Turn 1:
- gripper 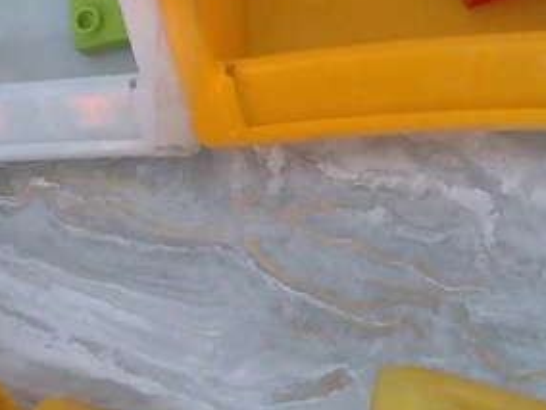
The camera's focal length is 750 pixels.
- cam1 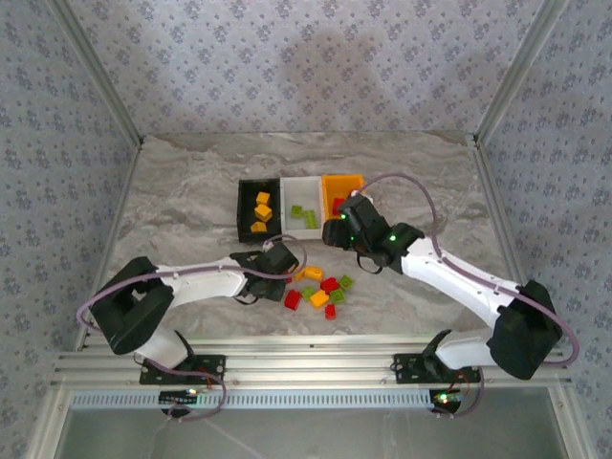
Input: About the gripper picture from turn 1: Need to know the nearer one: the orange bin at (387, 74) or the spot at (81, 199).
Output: orange bin at (387, 74)
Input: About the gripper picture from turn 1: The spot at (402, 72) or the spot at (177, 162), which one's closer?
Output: spot at (402, 72)
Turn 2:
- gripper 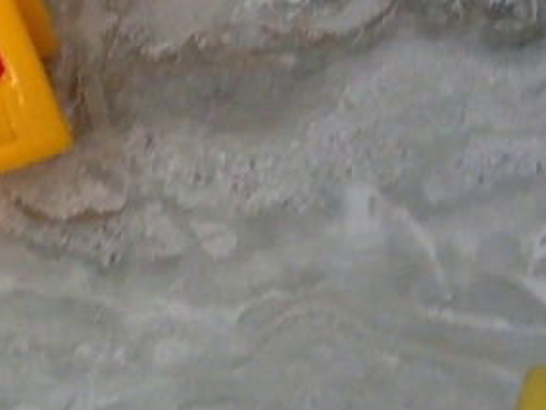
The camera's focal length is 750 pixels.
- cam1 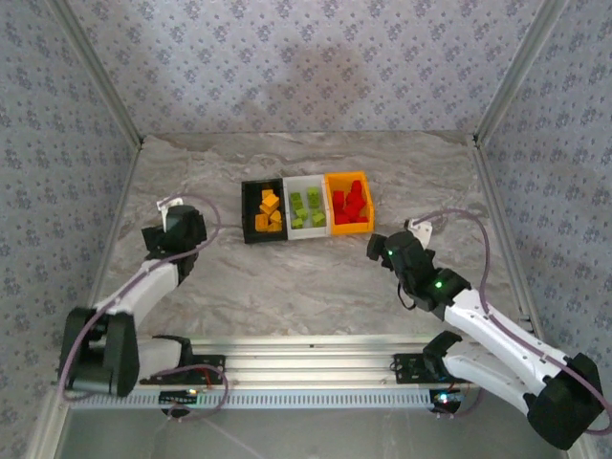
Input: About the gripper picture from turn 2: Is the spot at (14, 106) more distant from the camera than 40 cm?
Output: No.
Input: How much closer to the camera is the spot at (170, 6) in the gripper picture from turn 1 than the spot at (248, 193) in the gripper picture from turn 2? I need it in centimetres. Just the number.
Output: 6.4
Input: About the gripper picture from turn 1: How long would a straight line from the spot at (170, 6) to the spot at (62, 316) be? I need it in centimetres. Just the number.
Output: 12.3
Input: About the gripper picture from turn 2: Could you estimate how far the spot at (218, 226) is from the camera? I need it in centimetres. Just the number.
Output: 24.7
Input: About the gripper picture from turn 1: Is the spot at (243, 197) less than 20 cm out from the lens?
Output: No.
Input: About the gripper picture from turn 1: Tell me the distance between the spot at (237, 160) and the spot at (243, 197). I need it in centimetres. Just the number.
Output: 1.2
